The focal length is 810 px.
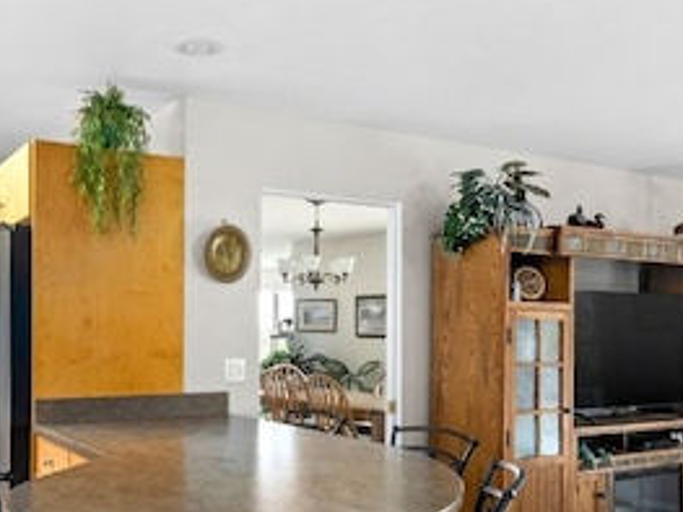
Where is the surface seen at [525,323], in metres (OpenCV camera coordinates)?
(0.96, 0.38, 4.48)

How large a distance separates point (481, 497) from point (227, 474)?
0.67 meters

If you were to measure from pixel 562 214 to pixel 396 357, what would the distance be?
159 cm

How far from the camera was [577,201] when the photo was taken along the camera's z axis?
553cm

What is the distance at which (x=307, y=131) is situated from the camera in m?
4.26

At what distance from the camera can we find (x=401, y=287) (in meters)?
4.65

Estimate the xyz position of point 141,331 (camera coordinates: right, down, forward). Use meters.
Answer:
(-0.90, 0.34, 3.50)

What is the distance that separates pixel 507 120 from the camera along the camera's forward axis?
4482 mm

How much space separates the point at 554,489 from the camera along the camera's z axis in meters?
4.45

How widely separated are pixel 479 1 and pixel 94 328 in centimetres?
194

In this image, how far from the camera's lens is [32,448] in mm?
3139

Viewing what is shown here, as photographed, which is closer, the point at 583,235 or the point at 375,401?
the point at 583,235

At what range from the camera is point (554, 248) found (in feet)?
15.3

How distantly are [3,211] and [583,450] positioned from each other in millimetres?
3411

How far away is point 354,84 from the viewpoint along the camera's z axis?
376 centimetres

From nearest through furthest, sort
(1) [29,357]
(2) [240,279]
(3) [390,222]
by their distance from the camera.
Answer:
(1) [29,357] < (2) [240,279] < (3) [390,222]

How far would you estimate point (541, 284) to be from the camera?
482 centimetres

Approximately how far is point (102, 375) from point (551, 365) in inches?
97.3

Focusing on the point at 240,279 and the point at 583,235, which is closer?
the point at 240,279

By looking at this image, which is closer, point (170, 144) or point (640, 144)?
point (170, 144)

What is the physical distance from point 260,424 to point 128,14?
1.64 metres

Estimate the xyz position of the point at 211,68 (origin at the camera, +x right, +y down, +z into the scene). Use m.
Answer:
(-0.56, -0.77, 3.47)

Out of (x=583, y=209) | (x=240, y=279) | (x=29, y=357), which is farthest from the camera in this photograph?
(x=583, y=209)
